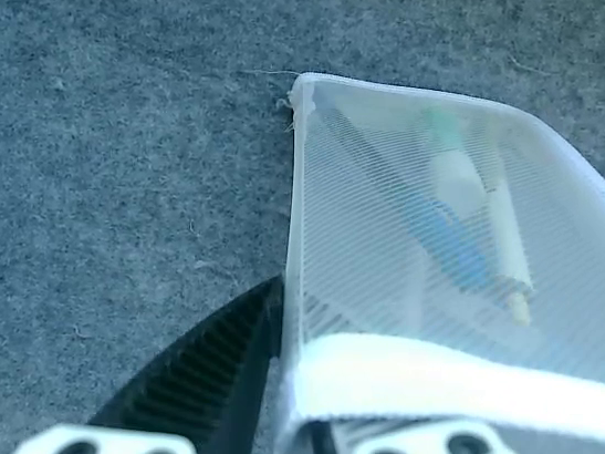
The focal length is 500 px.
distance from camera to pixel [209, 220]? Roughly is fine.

roughly 276 millimetres

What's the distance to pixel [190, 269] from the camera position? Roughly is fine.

roughly 279 millimetres

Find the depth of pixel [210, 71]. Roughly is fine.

roughly 268 millimetres

